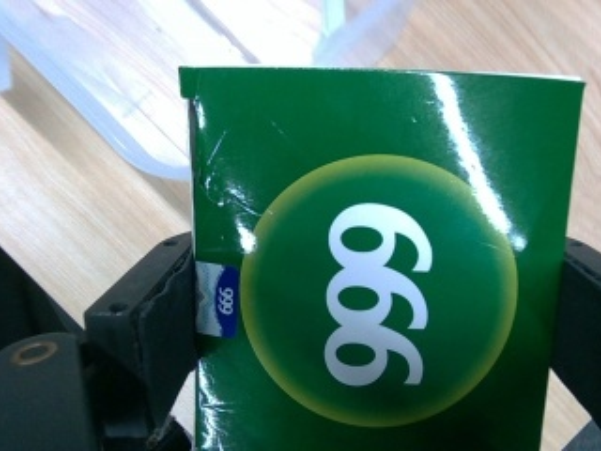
Let me check the distance from pixel (x=402, y=77) to the green carton at (x=384, y=282).
A) 0.017 m
B) 0.026 m
C) 0.039 m
C)

Camera-to-pixel (x=577, y=311) range?
A) 0.073 m
B) 0.117 m
A)

Which sits in front relative to the camera, pixel (x=10, y=139) or pixel (x=352, y=218)?
A) pixel (x=10, y=139)
B) pixel (x=352, y=218)
B)

does the green carton at (x=384, y=282) exceed 0.04 m in distance from the camera
A) No
B) Yes
B)

Find the distance between pixel (x=414, y=367) and the camera.
A) 0.021 m
B) 0.081 m
C) 0.052 m
D) 0.033 m
B)

What's the depth of pixel (x=481, y=192) in this frame?
A) 0.075 m
B) 0.036 m
A)

